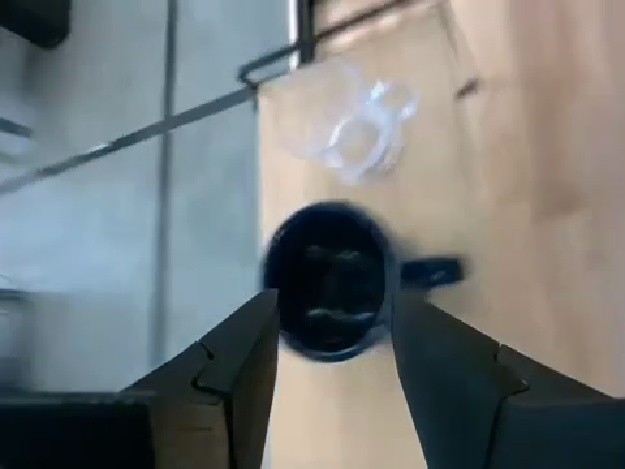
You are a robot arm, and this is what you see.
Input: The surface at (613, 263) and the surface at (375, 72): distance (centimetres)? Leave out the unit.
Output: 27.2
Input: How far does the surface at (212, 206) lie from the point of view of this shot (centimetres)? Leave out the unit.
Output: 186.1
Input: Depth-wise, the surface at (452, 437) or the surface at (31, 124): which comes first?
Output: surface at (452, 437)
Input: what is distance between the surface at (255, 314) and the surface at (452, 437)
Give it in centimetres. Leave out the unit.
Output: 4.4
